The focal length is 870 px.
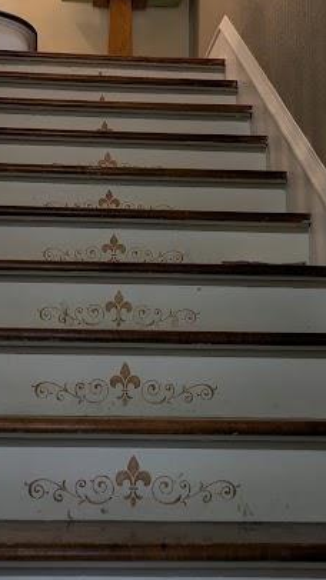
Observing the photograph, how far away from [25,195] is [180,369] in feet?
2.86

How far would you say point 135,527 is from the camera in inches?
56.4

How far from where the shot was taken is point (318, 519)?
155 centimetres

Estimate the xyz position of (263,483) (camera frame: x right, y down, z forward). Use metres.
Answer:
(0.17, 0.33, 1.54)

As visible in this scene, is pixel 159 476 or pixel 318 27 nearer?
pixel 159 476

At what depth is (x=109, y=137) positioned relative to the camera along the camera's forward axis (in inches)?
103

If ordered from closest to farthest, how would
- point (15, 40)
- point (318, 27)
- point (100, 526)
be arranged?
point (100, 526) → point (318, 27) → point (15, 40)

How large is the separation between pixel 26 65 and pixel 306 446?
2.25 metres

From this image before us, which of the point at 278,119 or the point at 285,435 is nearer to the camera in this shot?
the point at 285,435

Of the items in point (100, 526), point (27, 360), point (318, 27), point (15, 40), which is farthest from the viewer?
point (15, 40)

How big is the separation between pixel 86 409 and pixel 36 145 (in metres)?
1.12

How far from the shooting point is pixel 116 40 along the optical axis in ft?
14.8

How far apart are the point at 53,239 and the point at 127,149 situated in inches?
22.2

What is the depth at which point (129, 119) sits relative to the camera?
2.82 m

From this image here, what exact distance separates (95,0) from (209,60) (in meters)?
1.54

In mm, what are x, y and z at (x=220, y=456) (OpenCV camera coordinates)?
(97, 281, 1537)

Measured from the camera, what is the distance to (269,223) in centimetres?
228

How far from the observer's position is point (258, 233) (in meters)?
2.28

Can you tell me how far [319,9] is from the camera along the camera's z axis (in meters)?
2.30

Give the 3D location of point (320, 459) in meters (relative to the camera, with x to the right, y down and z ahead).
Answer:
(0.27, 0.29, 1.57)

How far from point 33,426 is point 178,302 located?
23.3 inches

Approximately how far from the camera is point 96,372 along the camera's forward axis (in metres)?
1.72

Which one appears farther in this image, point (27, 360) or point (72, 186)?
point (72, 186)
